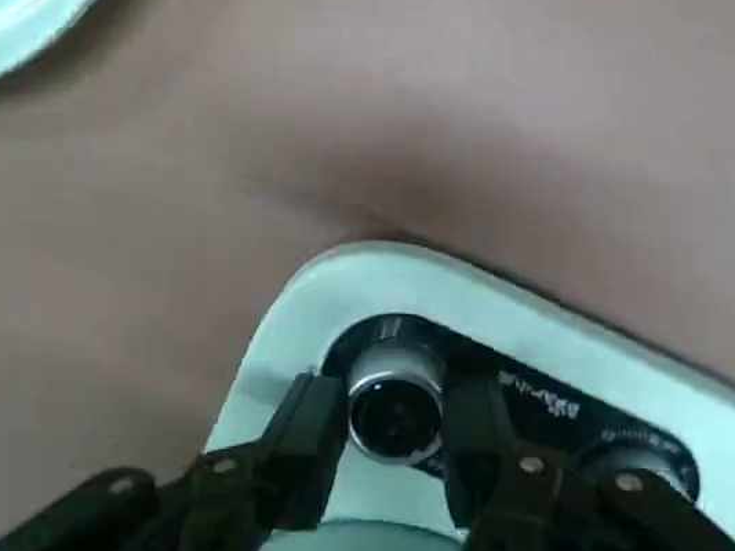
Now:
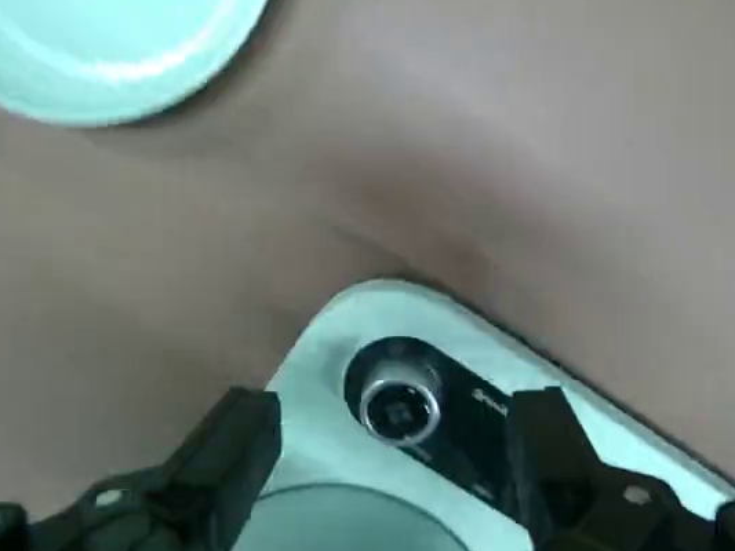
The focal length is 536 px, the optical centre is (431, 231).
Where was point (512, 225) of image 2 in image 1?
[517, 153]
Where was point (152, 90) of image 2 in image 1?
[17, 41]
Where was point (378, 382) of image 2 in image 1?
[365, 378]
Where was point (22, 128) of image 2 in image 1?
out of view
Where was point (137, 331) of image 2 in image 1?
[69, 360]
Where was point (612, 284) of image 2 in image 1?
[658, 211]
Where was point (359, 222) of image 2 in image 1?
[320, 180]
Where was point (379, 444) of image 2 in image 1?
[384, 466]
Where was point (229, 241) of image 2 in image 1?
[162, 230]
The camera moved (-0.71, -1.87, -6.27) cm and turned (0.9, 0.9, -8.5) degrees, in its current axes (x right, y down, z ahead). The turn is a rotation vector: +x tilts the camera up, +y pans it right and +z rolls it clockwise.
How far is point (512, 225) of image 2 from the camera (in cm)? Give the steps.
Same point in image 1: (517, 153)
Lens distortion: small
With the camera's turn undone = (517, 153) rotated by (-0.9, -0.9, 8.5) degrees = (518, 175)
Shift in y = 175 - 225 = -50 px
Pixels from centre = 175 - 231 = -56 px
Depth = (focal length · move down - pixels from centre · move ahead) / shift = (536 · (-1.87) - (-56) · (-6.27)) / (-50) = (-1002.32 - 351.12) / (-50) = -1353.44 / (-50) = 27.1 cm
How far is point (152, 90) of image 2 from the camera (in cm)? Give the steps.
Same point in image 1: (17, 41)
Lens distortion: small
With the camera's turn undone = (17, 41) rotated by (-0.9, -0.9, 8.5) degrees = (38, -12)
Shift in x = 38 - 152 = -114 px
Pixels from centre = 38 - 431 = -393 px
Depth = (focal length · move right - pixels from centre · move ahead) / shift = (536 · (-0.71) - (-393) · (-6.27)) / (-114) = (-380.56 - 2464.11) / (-114) = -2844.67 / (-114) = 25.0 cm
